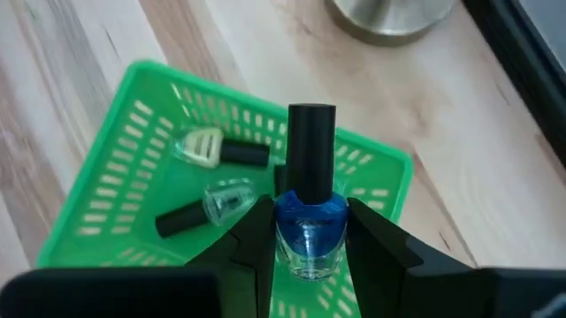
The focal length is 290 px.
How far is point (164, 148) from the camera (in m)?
0.18
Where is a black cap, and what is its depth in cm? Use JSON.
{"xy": [311, 151], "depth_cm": 8.7}
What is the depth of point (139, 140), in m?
0.16
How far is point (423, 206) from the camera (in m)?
0.20
